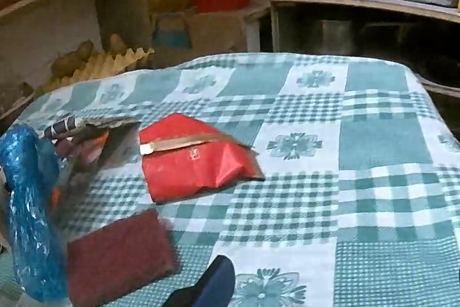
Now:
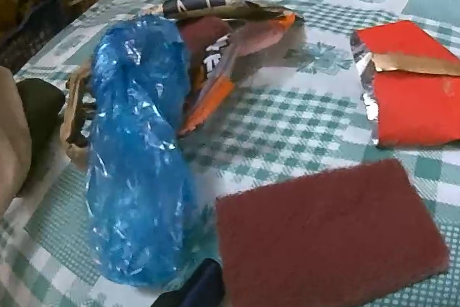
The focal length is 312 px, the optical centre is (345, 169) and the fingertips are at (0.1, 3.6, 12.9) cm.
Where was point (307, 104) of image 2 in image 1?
[126, 184]
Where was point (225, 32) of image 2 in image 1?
[71, 149]
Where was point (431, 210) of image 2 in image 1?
[178, 237]
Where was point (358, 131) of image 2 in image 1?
[149, 196]
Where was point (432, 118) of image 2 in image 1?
[182, 177]
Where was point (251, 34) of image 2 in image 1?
[91, 145]
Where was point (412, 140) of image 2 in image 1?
[172, 195]
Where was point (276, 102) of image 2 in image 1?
[110, 187]
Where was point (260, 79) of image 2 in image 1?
[106, 172]
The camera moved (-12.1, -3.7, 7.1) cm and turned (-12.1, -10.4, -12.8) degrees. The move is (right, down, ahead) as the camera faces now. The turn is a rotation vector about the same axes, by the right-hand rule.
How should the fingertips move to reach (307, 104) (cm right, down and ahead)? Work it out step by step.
Match in image 1: (126, 184)
Lens distortion: too large to triangulate
Depth by eye ≈ 18.1 cm
Right of the camera = (x - centre x) · depth / focal length = (307 - 345) · 18.1 / 312 = -2.2 cm
Down from the camera = (y - centre y) · depth / focal length = (104 - 169) · 18.1 / 312 = -3.8 cm
From the fingertips = (right, down, depth) - fingertips = (-2.2, -3.8, 18.1) - (0.1, 3.6, 12.9) = (-2.3, -7.4, 5.2) cm
Between the fingers? no
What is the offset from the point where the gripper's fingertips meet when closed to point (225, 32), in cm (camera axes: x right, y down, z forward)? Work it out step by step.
Match in image 1: (71, 149)
Lens distortion: too large to triangulate
Depth by eye ≈ 16.2 cm
Right of the camera ≈ -7.1 cm
Down from the camera ≈ -8.1 cm
From the fingertips = (right, down, depth) - fingertips = (-7.1, -8.1, 16.2) - (0.1, 3.6, 12.9) = (-7.2, -11.7, 3.3) cm
Between the fingers? no
